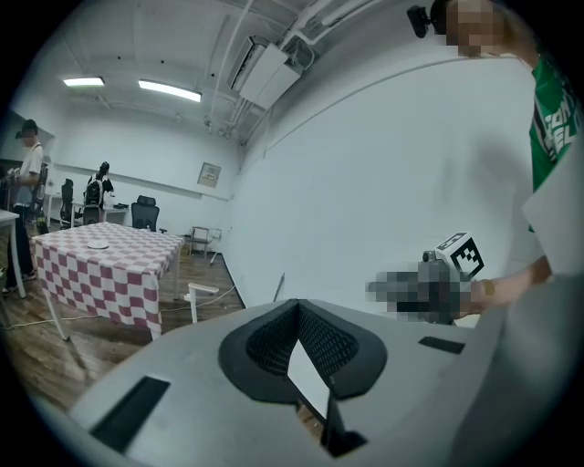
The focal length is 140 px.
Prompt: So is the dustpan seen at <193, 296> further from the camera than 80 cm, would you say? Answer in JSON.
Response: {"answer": false}

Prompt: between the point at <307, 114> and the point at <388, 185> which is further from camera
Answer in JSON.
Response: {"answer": "point at <307, 114>"}

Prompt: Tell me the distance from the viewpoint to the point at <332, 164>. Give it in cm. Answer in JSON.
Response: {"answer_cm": 78.2}

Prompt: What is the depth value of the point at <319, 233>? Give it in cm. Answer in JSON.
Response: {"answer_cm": 77.9}

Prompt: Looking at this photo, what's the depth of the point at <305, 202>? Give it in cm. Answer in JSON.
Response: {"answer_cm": 93.2}

